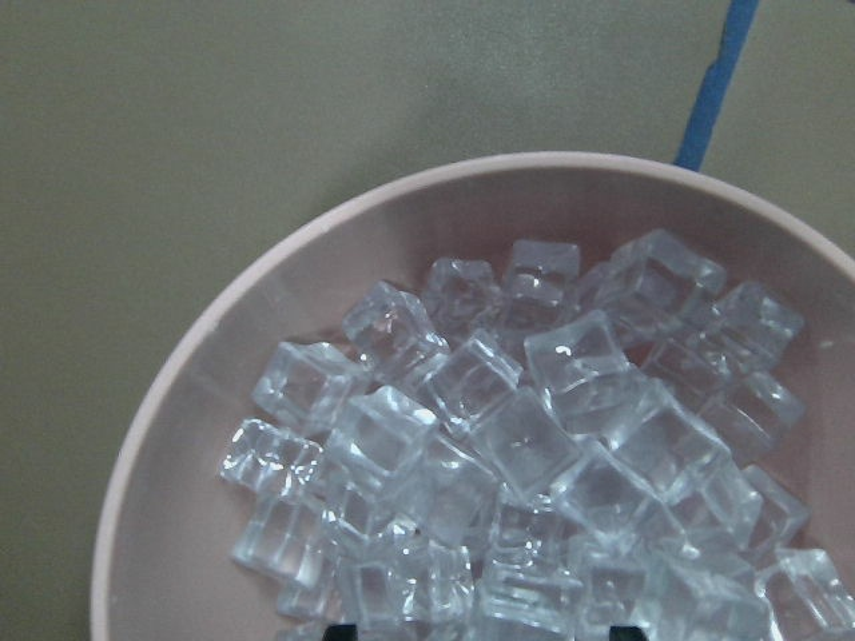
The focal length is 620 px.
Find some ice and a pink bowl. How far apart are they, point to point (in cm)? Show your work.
Ice: at (269, 460), depth: about 17.6 cm
Pink bowl: at (167, 581), depth: about 15.5 cm
Offset across the image: about 3.3 cm
Depth offset = 17.6 - 15.5 = 2.1 cm
Straight-line distance = sqrt(offset across the image^2 + depth offset^2) = sqrt(3.3^2 + 2.1^2) = 3.9 cm
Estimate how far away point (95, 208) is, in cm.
22.7
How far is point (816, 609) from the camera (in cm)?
17.4
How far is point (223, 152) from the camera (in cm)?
22.8
